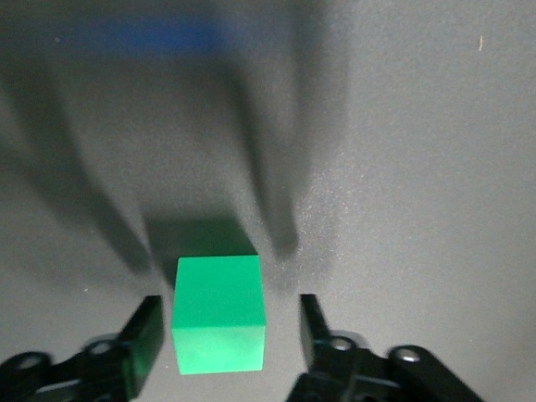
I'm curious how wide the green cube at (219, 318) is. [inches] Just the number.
1.3
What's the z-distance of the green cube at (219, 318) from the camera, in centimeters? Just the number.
13.4
